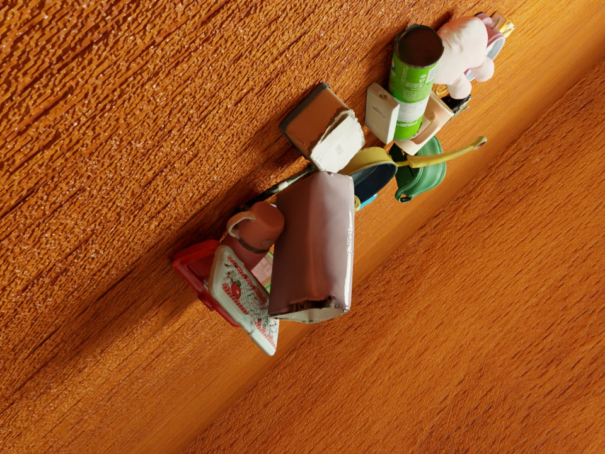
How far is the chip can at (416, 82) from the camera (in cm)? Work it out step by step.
Edge pixels: (427, 26), (393, 139)
Physical span across the view ≈ 18.4 cm
Apparent span = √((427 - 393)² + (139 - 26)²) = 118 px
Focal length ≈ 580 px
Distance = focal length · physical span / apparent span = 580 · 18.4 / 118 = 90.4 cm
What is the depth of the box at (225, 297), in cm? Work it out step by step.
Edge pixels: (183, 249), (273, 354)
Physical span across the view ≈ 20.1 cm
Apparent span = √((273 - 183)² + (354 - 249)²) = 138 px
Distance = focal length · physical span / apparent span = 580 · 20.1 / 138 = 84.5 cm
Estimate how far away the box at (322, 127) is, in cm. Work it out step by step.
Edge pixels: (298, 103), (352, 157)
Physical span across the view ≈ 10.5 cm
Apparent span = √((352 - 298)² + (157 - 103)²) = 76 px
Distance = focal length · physical span / apparent span = 580 · 10.5 / 76 = 80.1 cm
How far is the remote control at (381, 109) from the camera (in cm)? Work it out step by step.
Edge pixels: (384, 89), (380, 140)
Physical span across the view ≈ 8.3 cm
Apparent span = √((384 - 380)² + (140 - 89)²) = 51 px
Distance = focal length · physical span / apparent span = 580 · 8.3 / 51 = 94.4 cm
